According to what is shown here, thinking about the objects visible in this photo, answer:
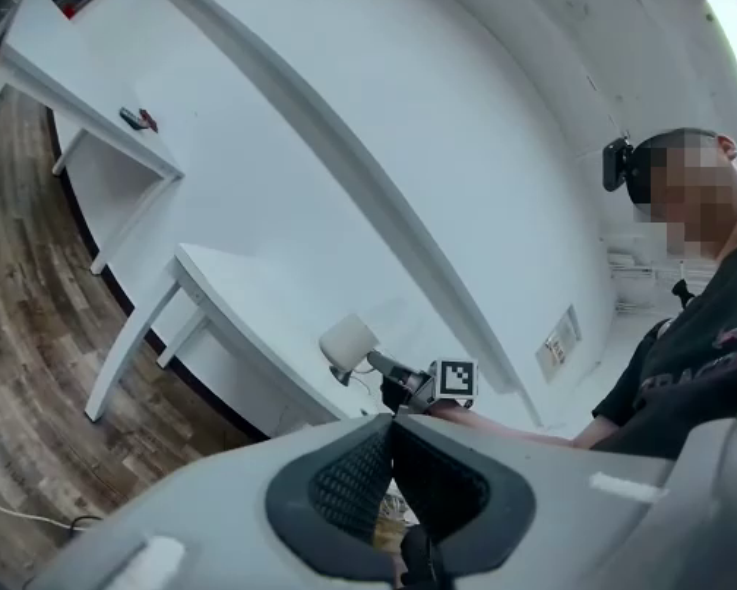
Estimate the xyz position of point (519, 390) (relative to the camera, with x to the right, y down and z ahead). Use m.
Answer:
(1.117, 0.706, 1.341)

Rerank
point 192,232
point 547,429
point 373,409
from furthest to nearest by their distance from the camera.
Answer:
point 547,429 → point 192,232 → point 373,409

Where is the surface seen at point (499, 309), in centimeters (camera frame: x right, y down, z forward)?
(74.3, 7.9, 113.2)

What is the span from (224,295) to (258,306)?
0.150 metres

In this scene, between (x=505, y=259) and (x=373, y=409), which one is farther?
(x=505, y=259)

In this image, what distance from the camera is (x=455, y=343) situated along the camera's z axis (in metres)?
1.249

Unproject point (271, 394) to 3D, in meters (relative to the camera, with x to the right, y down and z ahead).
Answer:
(-0.516, 0.514, 1.056)

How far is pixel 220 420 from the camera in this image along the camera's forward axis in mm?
969

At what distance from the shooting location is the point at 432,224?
1.004 metres

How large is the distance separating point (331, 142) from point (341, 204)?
341 mm

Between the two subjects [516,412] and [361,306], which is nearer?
[361,306]

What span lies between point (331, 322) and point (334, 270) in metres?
0.261

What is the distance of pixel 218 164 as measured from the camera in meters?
0.913

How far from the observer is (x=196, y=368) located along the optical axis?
0.964 m

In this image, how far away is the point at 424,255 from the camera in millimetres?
1169

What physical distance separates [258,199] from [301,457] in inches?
45.77

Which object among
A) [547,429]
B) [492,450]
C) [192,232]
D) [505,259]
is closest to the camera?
[492,450]

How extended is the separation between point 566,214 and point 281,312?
6.358 feet

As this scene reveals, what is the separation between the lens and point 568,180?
121.2 cm

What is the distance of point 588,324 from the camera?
54.85 inches

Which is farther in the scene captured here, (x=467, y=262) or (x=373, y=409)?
(x=467, y=262)

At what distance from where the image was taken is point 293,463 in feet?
0.201

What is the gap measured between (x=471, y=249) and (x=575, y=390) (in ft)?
5.915
